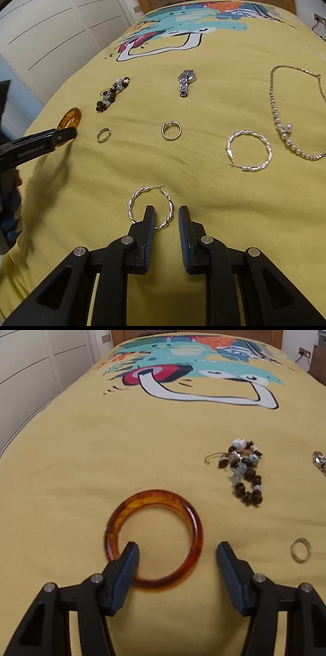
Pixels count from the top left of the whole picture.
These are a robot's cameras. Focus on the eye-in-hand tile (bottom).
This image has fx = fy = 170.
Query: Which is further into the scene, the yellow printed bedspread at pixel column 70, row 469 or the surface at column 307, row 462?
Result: Seen from the camera, of the yellow printed bedspread at pixel column 70, row 469 and the surface at column 307, row 462 the further one is the yellow printed bedspread at pixel column 70, row 469.
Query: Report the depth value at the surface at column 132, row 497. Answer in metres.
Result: In this image, the depth of the surface at column 132, row 497 is roughly 0.139 m.
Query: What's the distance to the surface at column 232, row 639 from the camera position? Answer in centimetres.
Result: Measured from the camera, the surface at column 232, row 639 is 7.4 cm away.
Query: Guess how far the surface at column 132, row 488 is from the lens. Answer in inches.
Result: The z-distance from the camera to the surface at column 132, row 488 is 6.1 in.
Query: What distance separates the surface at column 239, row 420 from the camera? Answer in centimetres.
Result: The depth of the surface at column 239, row 420 is 19.3 cm.
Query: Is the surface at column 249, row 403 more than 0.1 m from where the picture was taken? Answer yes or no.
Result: Yes
